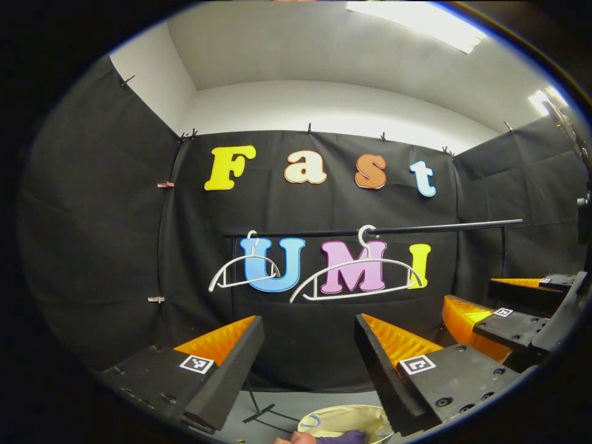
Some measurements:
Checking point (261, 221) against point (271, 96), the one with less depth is point (261, 221).
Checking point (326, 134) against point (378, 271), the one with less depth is point (378, 271).
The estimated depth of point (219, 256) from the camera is 93.8 cm.
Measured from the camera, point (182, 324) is 85.0 cm away.
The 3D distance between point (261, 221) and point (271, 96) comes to 135.6 cm.
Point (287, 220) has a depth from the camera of 97.7 cm.
